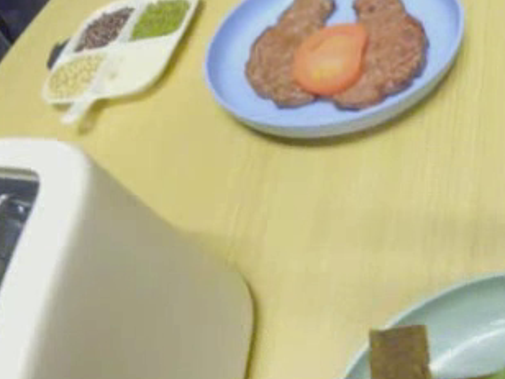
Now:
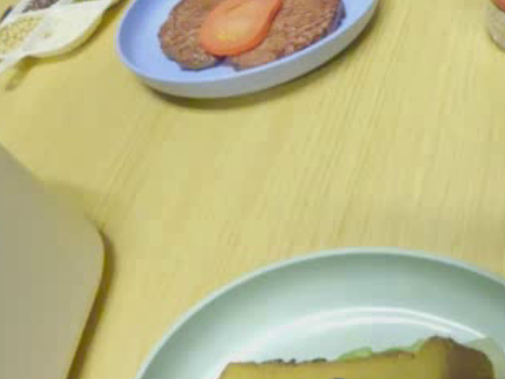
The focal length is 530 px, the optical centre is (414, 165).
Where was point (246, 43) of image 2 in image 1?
[344, 80]
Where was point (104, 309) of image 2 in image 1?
[259, 347]
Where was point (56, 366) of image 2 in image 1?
out of view
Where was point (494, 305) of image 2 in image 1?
out of view
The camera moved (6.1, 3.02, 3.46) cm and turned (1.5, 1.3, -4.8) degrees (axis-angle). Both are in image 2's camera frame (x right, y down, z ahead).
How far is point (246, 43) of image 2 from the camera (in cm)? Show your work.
Same point in image 1: (344, 80)
Lens distortion: too large to triangulate
Depth by eye ≈ 33.8 cm
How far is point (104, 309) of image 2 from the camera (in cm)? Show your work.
Same point in image 1: (259, 347)
Lens distortion: too large to triangulate
Depth by eye ≈ 23.8 cm
